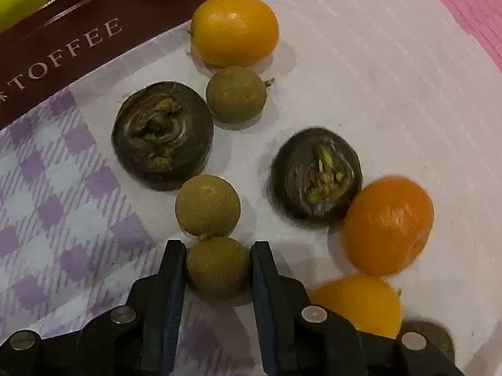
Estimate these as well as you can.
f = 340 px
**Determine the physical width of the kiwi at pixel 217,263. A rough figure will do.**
Somewhere near 2 cm.

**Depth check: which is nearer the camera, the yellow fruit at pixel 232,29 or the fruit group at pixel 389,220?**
The fruit group.

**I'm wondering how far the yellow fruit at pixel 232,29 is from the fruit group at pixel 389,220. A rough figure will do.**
Straight line: 10 cm.

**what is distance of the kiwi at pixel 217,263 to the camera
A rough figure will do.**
11 cm from the camera.

